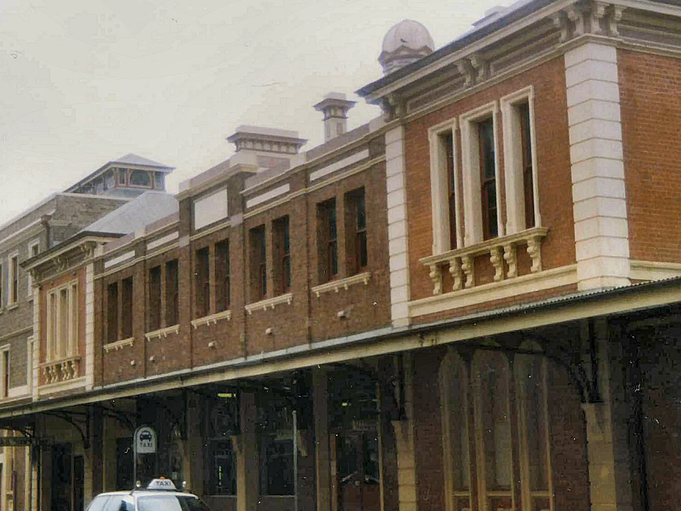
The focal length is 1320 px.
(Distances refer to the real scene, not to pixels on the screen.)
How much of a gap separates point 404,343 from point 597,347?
2.95 meters

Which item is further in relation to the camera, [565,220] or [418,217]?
[418,217]

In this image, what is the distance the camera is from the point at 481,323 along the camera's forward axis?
60.1ft

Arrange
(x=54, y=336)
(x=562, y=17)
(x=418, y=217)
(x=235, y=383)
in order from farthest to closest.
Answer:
1. (x=54, y=336)
2. (x=235, y=383)
3. (x=418, y=217)
4. (x=562, y=17)

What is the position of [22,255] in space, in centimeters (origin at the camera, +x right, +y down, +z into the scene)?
(-1090, 1, 4524)

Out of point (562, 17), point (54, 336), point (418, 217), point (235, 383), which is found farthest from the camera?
point (54, 336)

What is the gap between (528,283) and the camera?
20.1 meters

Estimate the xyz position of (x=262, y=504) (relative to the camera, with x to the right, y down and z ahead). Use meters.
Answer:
(-1.67, 5.36, 28.47)

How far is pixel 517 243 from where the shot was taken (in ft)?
66.8

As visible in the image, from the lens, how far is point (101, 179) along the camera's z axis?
4767cm

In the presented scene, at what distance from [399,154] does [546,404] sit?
223 inches

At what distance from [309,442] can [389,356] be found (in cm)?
402

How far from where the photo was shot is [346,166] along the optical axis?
25.5m

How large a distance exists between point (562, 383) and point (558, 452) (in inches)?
40.4

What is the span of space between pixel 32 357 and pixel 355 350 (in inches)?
957

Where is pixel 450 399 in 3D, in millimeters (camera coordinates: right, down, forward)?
(1845, 2409, 22199)

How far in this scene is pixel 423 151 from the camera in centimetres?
2279

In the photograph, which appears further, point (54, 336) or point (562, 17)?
point (54, 336)

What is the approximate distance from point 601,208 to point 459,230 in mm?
3329

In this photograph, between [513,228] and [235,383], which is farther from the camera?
[235,383]

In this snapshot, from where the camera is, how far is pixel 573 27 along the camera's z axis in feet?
63.9

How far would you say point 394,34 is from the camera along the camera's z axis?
2599 centimetres

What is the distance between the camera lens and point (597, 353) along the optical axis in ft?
61.6
